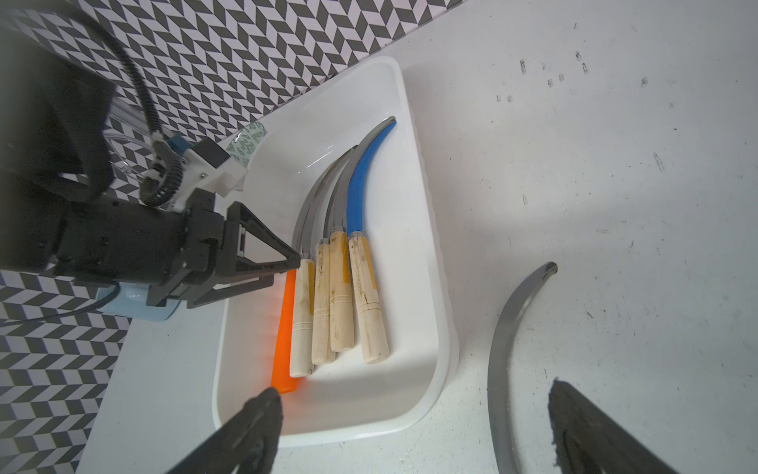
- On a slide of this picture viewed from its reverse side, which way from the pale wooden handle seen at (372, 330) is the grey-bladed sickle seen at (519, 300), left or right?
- Left
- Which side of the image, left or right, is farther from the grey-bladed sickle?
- Left
